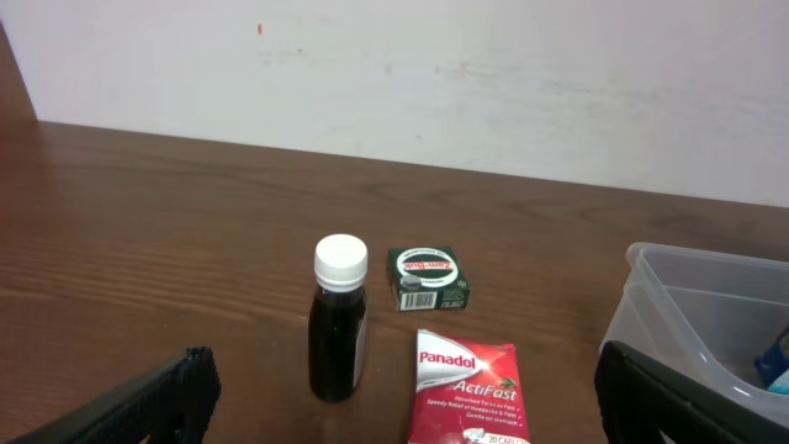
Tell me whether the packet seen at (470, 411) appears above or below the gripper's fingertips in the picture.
Below.

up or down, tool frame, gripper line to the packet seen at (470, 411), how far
Down by 13.0 cm.

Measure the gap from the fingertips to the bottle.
13.9 cm.

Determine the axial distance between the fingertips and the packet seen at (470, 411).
9.1 cm.

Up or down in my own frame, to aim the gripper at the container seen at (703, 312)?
Down.

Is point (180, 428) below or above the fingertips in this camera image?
Below.

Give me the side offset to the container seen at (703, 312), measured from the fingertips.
Right by 24.1 cm.

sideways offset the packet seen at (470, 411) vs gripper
Right by 4.3 cm.

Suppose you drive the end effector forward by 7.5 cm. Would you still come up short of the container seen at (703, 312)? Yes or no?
Yes.

